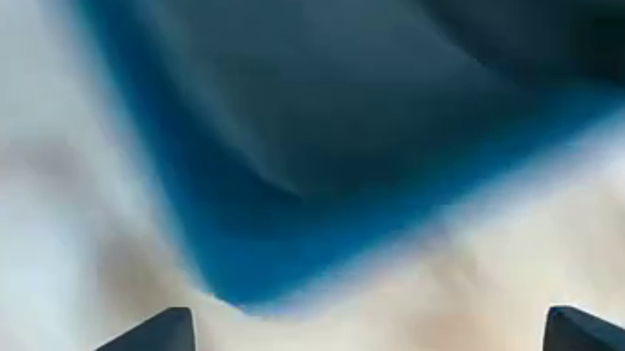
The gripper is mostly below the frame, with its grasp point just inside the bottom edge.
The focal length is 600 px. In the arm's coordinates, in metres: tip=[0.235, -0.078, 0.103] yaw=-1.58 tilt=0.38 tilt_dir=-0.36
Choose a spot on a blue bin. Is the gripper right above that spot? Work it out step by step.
Blue bin: at (264, 240)
Spot straight below the gripper: (315, 291)
Gap right in the image ≈ -0.019 m
Gap up in the image ≈ 0.019 m
Image right, in the arm's axes = (cos(yaw), sin(yaw)) = (cos(-1.58), sin(-1.58)) = (-0.009, -1.000)
Image up, in the arm's axes = (-sin(yaw), cos(yaw)) = (1.000, -0.009)
Move = gap right × image right + gap up × image up = -0.019 × (-0.009, -1.000) + 0.019 × (1.000, -0.009) = (0.019, 0.019) m
New position = tip + move = (0.235, -0.078) + (0.019, 0.019) = (0.254, -0.059) m
Distance to move = √(0.019² + 0.019²) = 0.027 m
Lined up (within 0.02 m)? 0.027 ≥ 0.02, so no
